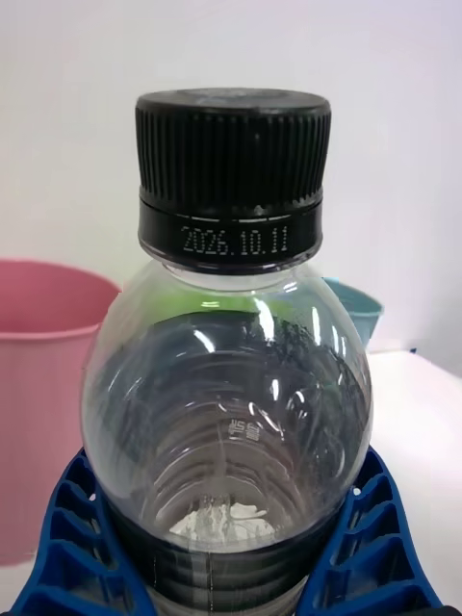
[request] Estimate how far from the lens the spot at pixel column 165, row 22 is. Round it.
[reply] Around 0.44 meters.
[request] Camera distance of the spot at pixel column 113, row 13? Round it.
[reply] Around 0.41 meters.
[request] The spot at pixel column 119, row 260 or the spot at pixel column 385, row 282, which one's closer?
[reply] The spot at pixel column 119, row 260.
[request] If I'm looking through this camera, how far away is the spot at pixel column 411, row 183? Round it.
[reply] Around 0.72 meters.
